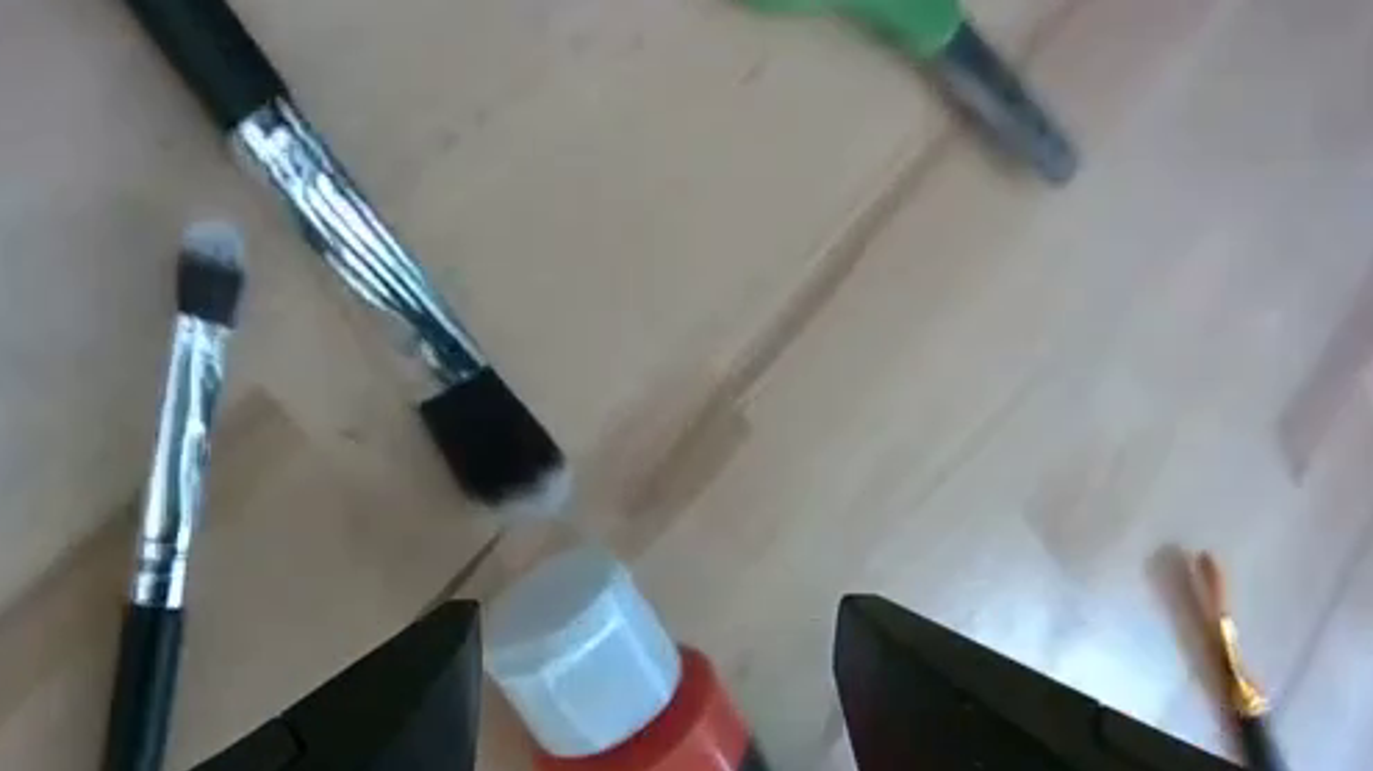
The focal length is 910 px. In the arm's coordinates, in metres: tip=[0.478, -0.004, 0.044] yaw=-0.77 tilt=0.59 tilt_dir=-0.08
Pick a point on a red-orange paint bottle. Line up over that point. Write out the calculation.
Red-orange paint bottle: pixel (628, 764)
Where the gripper would land: (594, 620)
Gap right in the picture ≈ 0.007 m
Gap up in the picture ≈ -0.021 m
Picture right, in the arm's axes = (cos(yaw), sin(yaw)) = (cos(-0.77), sin(-0.77)) = (0.718, -0.696)
Picture up, in the arm's axes = (-sin(yaw), cos(yaw)) = (0.696, 0.718)
Move = gap right * picture right + gap up * picture up = 0.007 * (0.718, -0.696) + (-0.021) * (0.696, 0.718) = (-0.010, -0.020) m
Goal = tip + move = (0.478, -0.004) + (-0.010, -0.020) = (0.468, -0.024) m
Distance to move = sqrt((-0.010)^2 + (-0.020)^2) = 0.022 m
Already lined up (within 0.02 m)? 0.022 >= 0.02, so no
